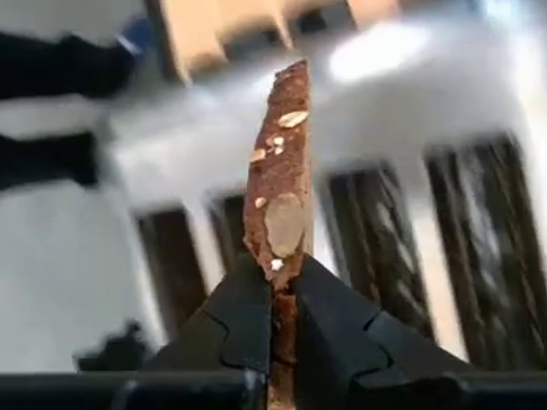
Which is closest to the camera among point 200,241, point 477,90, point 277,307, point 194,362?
point 194,362

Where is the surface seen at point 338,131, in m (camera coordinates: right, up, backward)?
(0.028, 0.033, -0.226)

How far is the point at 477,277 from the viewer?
0.223m

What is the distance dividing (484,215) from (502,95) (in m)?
0.049

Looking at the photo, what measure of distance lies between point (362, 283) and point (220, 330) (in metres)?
0.175

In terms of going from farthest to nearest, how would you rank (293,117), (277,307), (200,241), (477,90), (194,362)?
(200,241)
(477,90)
(293,117)
(277,307)
(194,362)

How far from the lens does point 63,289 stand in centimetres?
143.8

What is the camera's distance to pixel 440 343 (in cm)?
23.2

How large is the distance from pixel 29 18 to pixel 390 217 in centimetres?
148.3

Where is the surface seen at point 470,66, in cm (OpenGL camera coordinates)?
(7.8, 5.5, -20.7)

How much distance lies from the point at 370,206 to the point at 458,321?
6.1 cm

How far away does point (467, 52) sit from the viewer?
20.7cm

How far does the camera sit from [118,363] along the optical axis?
563 millimetres

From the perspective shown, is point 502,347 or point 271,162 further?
point 502,347

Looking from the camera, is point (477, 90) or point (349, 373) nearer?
point (349, 373)

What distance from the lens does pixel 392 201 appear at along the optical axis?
0.742 feet

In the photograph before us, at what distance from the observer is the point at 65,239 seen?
4.580 feet

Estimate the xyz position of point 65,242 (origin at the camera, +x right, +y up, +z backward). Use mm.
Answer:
(-587, -106, -1399)

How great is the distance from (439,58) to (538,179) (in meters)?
0.062

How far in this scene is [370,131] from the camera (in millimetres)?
222

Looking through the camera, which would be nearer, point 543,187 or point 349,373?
point 349,373

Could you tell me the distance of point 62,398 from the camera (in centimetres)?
3.5

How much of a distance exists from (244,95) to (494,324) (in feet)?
0.485
